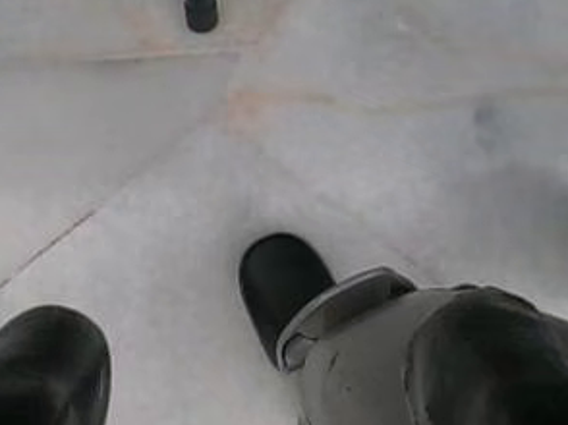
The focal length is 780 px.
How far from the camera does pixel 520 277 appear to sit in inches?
23.81

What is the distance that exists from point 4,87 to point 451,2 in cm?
34.1

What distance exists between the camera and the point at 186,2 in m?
0.560

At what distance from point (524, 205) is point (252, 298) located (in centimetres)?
22.0

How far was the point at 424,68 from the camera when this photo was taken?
0.602 metres

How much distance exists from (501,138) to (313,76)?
149 millimetres

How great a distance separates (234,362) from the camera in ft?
1.921

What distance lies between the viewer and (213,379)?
1.916 ft

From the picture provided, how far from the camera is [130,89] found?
582 millimetres

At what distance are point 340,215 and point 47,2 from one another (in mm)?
274

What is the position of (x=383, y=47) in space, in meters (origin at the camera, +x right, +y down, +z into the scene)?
(0.071, -0.122, 0.599)

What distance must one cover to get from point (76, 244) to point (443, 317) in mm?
509

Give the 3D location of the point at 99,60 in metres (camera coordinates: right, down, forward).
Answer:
(-0.141, -0.115, 0.580)

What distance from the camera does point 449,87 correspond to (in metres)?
0.603

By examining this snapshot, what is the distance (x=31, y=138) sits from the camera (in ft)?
1.886

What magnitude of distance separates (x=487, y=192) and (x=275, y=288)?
7.10 inches

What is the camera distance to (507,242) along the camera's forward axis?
0.604 meters

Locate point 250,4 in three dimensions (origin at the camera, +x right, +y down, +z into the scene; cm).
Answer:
(-2.8, -15.4, 59.0)
